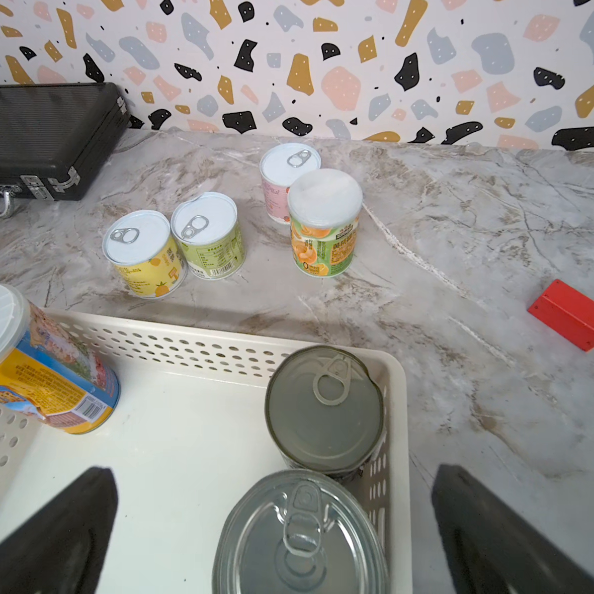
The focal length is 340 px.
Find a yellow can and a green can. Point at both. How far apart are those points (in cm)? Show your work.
Yellow can: at (141, 251), depth ≈ 36.1 cm
Green can: at (204, 224), depth ≈ 37.4 cm
Difference across the image ≈ 7.2 cm
Depth difference = 37.4 - 36.1 = 1.3 cm
Distance = √(difference across the image² + depth difference²) = √(7.2² + 1.3²) = 7.3 cm
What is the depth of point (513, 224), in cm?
41.0
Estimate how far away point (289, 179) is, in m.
0.401
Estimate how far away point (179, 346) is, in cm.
30.4
